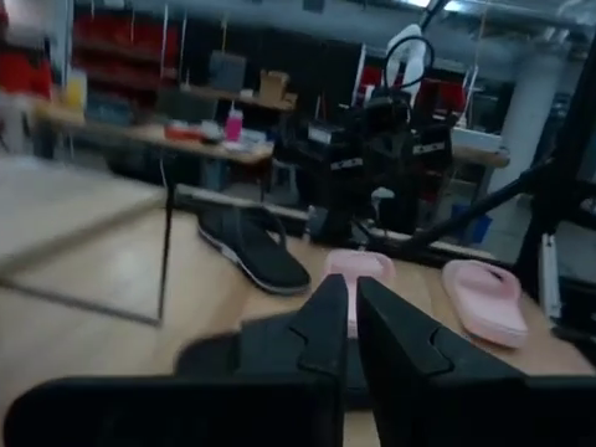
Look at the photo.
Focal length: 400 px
farther from camera: pixel [375, 45] than pixel [268, 319]? Write 1 for yes and 0 for no.
Answer: 1
farther from camera: pixel [301, 98] than pixel [414, 163]? Write 1 for yes and 0 for no.
Answer: 1
farther from camera: pixel [532, 88] than pixel [134, 122]? Write 1 for yes and 0 for no.
Answer: 1
Let me know the depth of pixel [299, 76]. Reply in plain English.
Answer: That's 4.85 metres.
